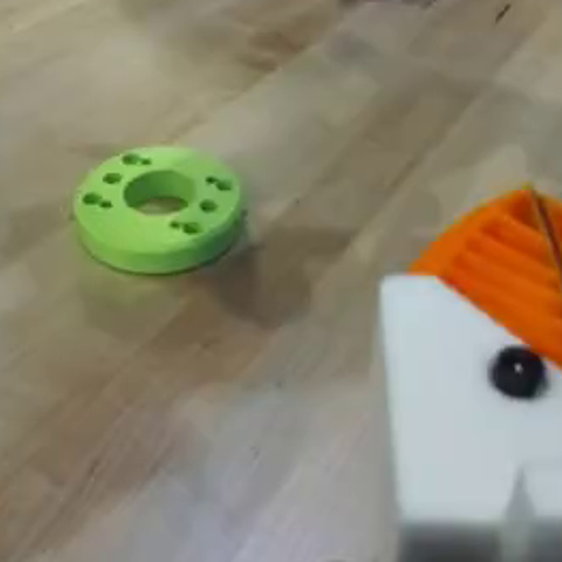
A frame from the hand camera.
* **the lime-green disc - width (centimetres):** 8.6
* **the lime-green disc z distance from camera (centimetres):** 43.6
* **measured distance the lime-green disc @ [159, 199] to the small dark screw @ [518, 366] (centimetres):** 35.1
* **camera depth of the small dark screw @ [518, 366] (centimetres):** 11.0
